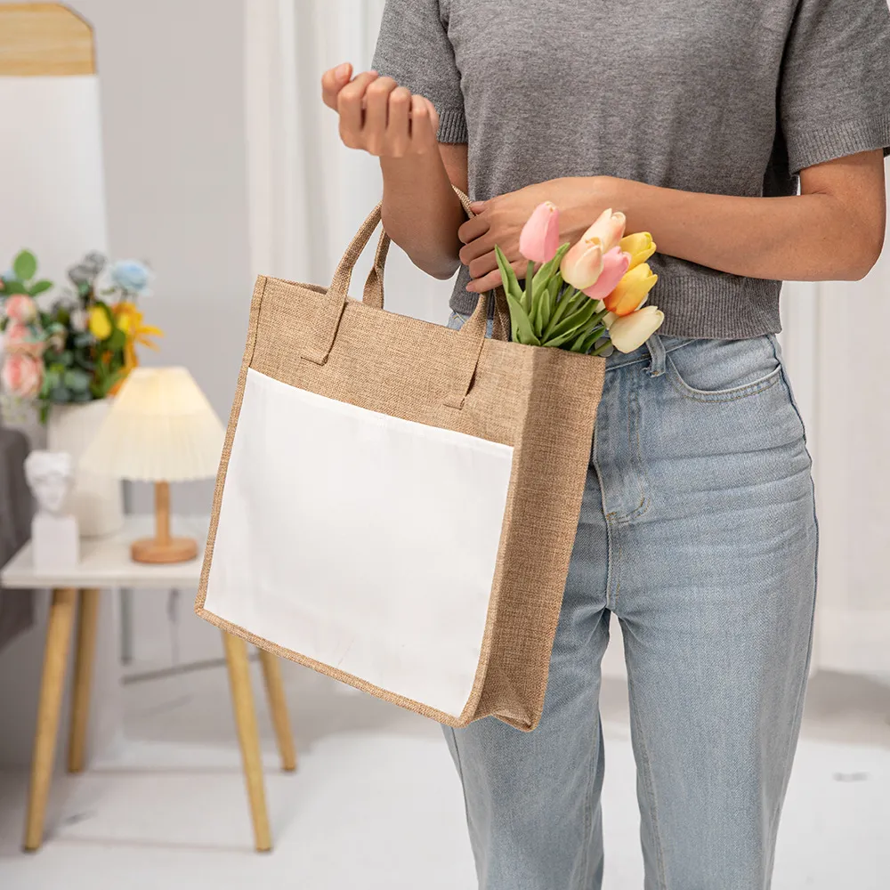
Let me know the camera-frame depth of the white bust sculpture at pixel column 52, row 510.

about 8.5 feet

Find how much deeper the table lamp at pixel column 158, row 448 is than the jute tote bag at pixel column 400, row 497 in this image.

about 3.4 feet

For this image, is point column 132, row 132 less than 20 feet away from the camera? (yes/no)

yes

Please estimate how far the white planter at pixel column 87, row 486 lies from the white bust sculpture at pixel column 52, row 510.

about 0.5 feet

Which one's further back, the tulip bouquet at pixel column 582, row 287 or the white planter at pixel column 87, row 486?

the white planter

